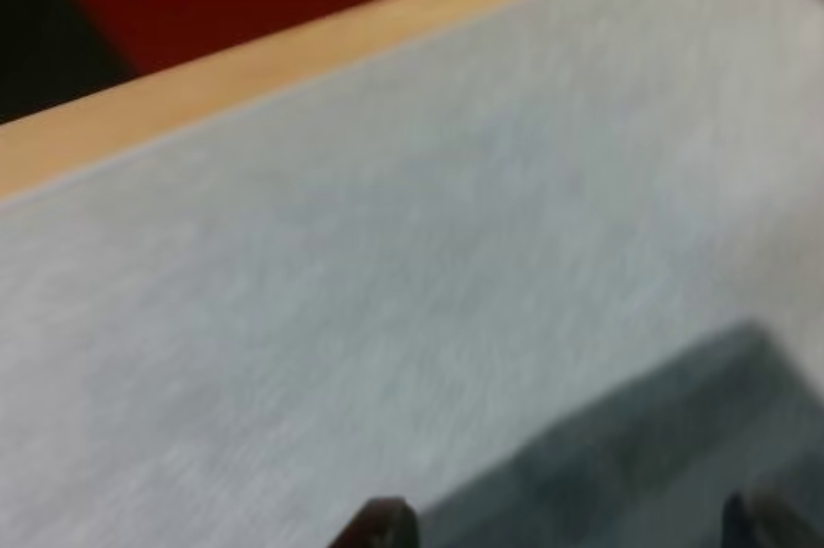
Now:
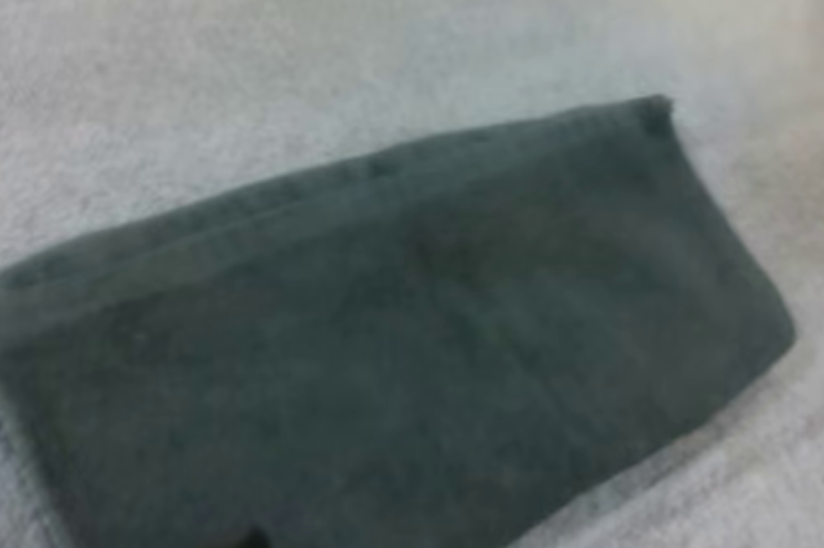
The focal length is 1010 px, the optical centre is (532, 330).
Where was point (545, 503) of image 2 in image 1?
out of view
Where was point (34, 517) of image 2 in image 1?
out of view
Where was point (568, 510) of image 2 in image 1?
out of view
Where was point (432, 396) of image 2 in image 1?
out of view
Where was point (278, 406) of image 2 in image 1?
out of view
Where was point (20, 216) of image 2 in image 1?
out of view
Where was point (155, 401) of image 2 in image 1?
out of view
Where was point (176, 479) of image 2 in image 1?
out of view
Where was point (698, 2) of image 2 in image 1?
out of view
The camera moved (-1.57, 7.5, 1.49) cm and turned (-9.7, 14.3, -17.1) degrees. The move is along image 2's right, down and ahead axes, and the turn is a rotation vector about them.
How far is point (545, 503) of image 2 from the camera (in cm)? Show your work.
Match in image 1: out of view, so can't triangulate
Estimated depth ~ 35.1 cm
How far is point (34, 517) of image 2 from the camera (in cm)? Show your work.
Match in image 1: out of view, so can't triangulate
Estimated depth ~ 26.9 cm
